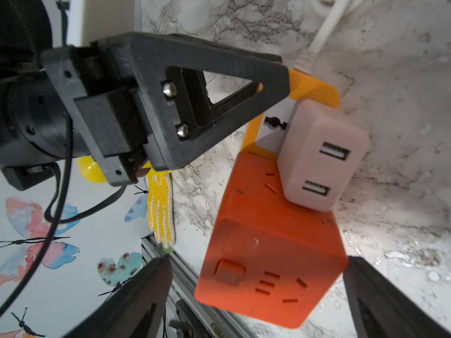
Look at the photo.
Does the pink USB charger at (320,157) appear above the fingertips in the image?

Yes.

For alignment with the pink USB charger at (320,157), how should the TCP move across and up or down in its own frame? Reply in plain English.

Move the gripper 2.9 cm to the right and 4.8 cm up.

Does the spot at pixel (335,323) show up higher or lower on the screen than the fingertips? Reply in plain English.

In the image, the spot at pixel (335,323) appears lower than the fingertips.

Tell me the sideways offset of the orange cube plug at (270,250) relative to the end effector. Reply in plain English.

I'd say 0.7 cm to the right.

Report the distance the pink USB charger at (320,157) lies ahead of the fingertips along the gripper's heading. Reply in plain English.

About 1.5 cm.

